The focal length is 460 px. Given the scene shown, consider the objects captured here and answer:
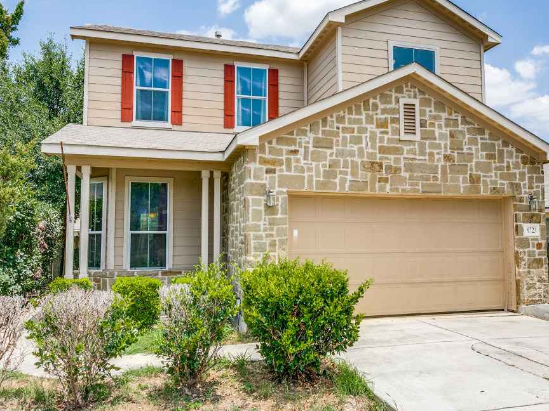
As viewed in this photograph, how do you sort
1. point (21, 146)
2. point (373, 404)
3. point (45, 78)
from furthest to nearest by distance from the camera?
point (45, 78) > point (21, 146) > point (373, 404)

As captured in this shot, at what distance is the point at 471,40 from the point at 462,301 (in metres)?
6.48

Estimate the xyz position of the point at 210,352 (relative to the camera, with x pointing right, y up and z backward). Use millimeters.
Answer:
(-912, -2119, -6674)

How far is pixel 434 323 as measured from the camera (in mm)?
8020

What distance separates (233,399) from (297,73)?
29.1ft

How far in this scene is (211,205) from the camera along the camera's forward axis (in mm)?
10388

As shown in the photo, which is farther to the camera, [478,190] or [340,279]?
[478,190]

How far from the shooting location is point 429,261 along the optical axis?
8.69m

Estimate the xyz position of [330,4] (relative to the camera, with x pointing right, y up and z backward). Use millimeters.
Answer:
(4255, 15436, -34344)

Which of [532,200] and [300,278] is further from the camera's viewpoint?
[532,200]

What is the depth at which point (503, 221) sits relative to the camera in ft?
29.4

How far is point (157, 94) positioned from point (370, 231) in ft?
19.5

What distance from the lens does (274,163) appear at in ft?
25.3

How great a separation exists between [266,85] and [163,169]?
12.5ft

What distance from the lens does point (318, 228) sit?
8.18m

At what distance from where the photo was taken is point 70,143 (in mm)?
8333

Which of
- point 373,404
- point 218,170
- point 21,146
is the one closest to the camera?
point 373,404

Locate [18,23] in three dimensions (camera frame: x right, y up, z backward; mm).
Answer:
(-9856, 7016, -17825)

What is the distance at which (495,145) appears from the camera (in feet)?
28.3

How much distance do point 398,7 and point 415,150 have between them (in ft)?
14.3

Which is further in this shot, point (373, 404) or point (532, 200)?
point (532, 200)

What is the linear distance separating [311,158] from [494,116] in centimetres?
360

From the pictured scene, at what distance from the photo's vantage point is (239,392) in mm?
4957
